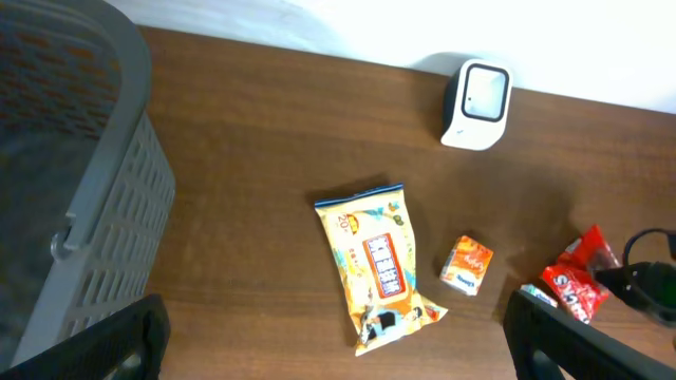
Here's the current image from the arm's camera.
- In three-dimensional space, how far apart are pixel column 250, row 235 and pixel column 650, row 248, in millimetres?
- approx. 701 millimetres
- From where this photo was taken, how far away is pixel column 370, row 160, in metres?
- approx. 0.560 metres
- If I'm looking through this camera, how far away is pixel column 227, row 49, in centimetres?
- approx. 56.9 centimetres
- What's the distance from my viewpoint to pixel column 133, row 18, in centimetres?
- approx. 55.1 centimetres
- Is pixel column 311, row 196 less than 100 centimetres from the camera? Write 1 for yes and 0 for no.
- 1
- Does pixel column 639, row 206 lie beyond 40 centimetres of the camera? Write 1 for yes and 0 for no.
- 1
